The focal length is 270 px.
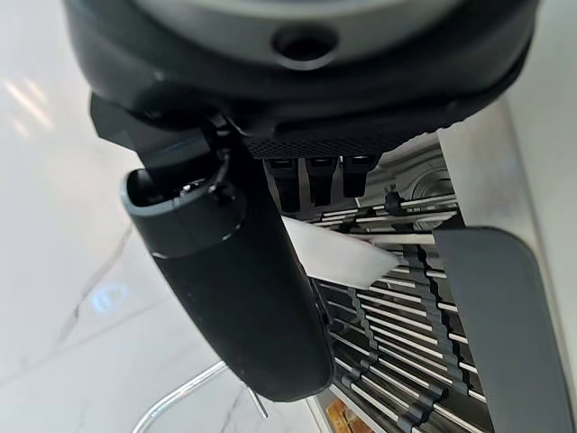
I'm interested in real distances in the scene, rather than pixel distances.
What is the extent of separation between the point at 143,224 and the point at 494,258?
0.362 ft

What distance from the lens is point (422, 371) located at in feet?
0.92

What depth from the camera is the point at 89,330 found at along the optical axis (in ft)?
1.47

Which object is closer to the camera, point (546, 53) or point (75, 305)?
point (546, 53)

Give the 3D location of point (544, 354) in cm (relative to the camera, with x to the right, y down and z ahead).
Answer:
(9.1, 4.6, 9.7)

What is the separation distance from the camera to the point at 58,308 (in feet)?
1.41

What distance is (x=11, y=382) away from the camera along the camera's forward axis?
402 millimetres

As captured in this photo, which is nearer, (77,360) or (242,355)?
(242,355)

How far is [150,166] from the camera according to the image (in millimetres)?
59

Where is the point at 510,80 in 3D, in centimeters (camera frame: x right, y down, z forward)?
(4.3, -2.8, 5.2)

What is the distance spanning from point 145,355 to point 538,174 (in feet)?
1.86

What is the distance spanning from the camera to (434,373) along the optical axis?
0.26 m

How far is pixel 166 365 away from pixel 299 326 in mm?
522

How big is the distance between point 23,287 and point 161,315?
0.20 metres

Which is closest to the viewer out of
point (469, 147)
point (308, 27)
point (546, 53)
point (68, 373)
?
point (308, 27)

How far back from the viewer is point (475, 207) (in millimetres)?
96

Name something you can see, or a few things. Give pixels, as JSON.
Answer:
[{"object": "dish rack", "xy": [406, 308]}]

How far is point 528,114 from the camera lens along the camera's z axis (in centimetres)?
7.3
